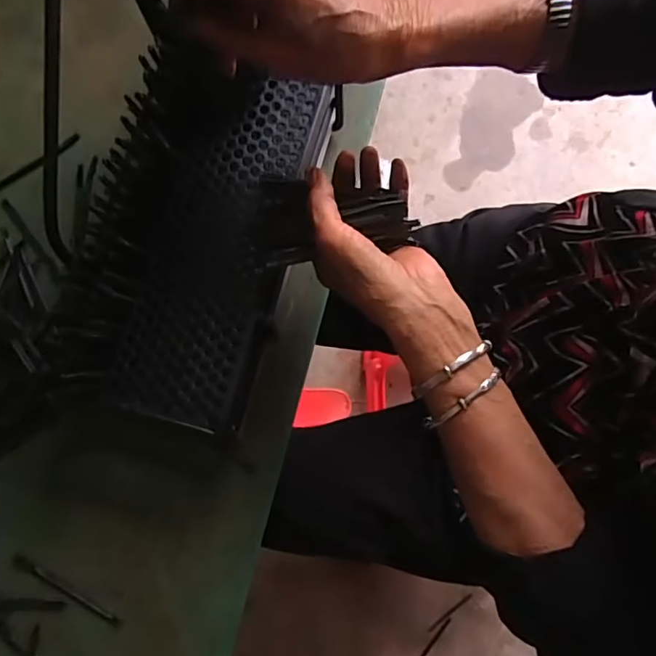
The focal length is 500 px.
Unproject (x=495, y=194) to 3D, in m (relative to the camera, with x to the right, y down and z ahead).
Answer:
(0.381, -0.304, 1.130)

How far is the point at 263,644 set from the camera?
0.952 m

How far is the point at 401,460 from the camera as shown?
480mm

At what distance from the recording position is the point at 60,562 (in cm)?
42.1

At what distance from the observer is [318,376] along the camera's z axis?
103.9cm

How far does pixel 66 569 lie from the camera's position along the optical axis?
16.58 inches

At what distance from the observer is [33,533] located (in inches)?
16.78

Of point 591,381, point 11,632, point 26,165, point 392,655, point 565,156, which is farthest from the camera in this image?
point 565,156

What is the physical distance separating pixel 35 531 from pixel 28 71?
17.39 inches

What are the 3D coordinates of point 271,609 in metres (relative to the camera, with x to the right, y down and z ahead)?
(-0.110, 0.550, 0.964)

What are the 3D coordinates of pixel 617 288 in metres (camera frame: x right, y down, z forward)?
(0.203, -0.028, 0.350)

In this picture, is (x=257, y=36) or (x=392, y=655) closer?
(x=257, y=36)

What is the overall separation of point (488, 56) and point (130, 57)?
354mm

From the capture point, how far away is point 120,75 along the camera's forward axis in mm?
490

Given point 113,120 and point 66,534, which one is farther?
point 113,120

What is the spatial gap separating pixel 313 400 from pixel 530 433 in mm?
731

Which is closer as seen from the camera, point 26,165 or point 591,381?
point 591,381

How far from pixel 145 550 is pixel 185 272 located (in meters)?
0.241

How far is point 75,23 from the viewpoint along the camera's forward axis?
1.707 feet

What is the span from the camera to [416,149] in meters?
1.130

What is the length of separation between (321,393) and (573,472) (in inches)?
27.75

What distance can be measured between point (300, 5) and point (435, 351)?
0.205 metres

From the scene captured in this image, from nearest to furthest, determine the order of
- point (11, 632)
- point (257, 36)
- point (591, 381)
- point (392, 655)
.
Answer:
1. point (257, 36)
2. point (591, 381)
3. point (11, 632)
4. point (392, 655)
